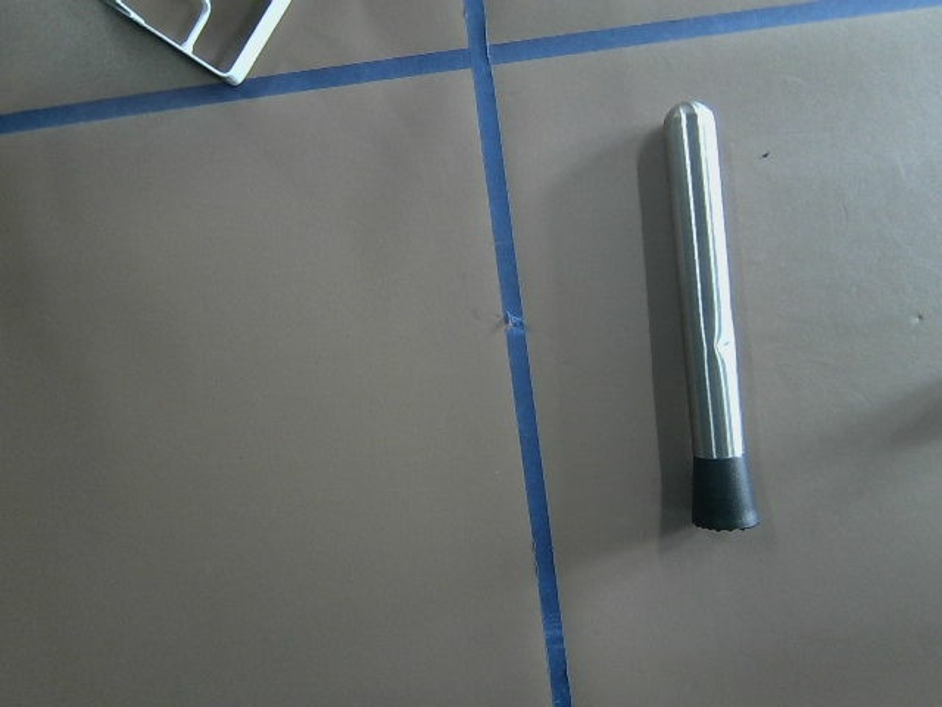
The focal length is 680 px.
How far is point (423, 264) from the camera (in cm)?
34.9
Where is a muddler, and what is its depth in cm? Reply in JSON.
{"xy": [708, 318], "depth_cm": 33.3}
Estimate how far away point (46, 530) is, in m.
0.36
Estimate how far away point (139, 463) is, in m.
0.36
